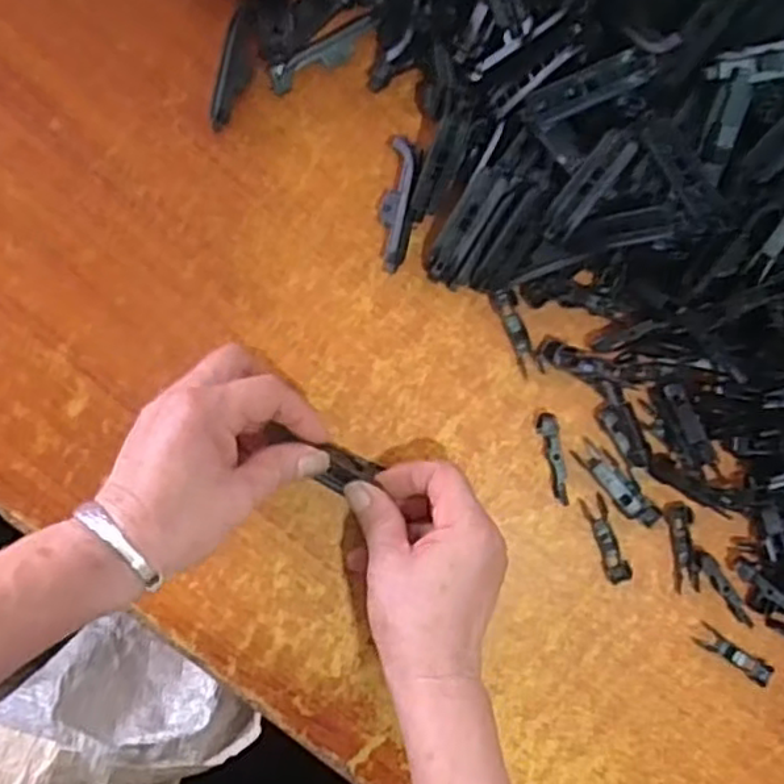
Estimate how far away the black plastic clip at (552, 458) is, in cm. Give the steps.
Opposite edges: (542, 411), (566, 505)
Actual span ≈ 5.9 cm
Apparent span = √((566 - 542)² + (505 - 411)²) = 97 px
Focal length ≈ 810 px
Distance from the camera = focal length × actual span / apparent span = 810 × 5.9 / 97 = 49.3 cm
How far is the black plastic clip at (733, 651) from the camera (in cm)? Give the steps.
Opposite edges: (695, 636), (768, 684)
Actual span ≈ 5.6 cm
Apparent span = √((768 - 695)² + (684 - 636)²) = 87 px
Distance from the camera = focal length × actual span / apparent span = 810 × 5.6 / 87 = 52.1 cm
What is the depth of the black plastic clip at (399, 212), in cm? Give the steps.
Opposite edges: (405, 136), (389, 273)
Actual span ≈ 7.9 cm
Apparent span = √((405 - 389)² + (273 - 136)²) = 138 px
Distance from the camera = focal length × actual span / apparent span = 810 × 7.9 / 138 = 46.4 cm
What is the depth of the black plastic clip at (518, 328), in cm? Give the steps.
Opposite edges: (494, 292), (527, 374)
Actual span ≈ 5.4 cm
Apparent span = √((527 - 494)² + (374 - 292)²) = 88 px
Distance from the camera = focal length × actual span / apparent span = 810 × 5.4 / 88 = 49.7 cm
